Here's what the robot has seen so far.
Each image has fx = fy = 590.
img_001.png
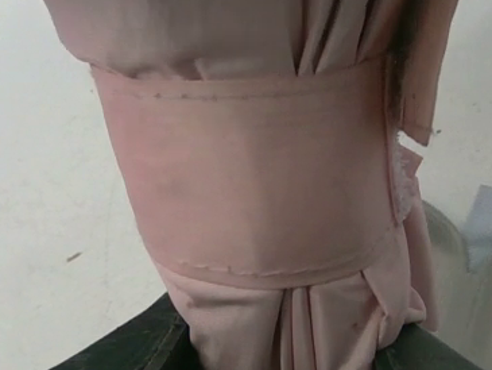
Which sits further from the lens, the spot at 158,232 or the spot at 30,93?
The spot at 30,93
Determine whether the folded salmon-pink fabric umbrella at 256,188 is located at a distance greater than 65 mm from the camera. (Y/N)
Y
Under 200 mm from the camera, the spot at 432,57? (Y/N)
Y
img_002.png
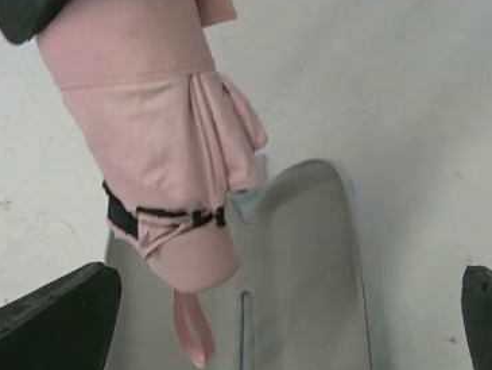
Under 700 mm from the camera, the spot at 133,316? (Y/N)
Y
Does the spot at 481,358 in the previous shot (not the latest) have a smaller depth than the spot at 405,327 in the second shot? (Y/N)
Y
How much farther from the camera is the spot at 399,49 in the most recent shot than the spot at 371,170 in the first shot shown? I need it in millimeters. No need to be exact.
327 mm
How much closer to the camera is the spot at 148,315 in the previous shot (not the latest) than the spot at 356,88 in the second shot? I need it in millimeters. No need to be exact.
306 mm
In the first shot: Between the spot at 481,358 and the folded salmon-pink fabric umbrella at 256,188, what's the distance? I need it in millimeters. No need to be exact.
251 mm
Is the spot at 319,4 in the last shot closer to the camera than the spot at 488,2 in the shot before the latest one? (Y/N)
N
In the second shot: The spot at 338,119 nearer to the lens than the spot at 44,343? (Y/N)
N
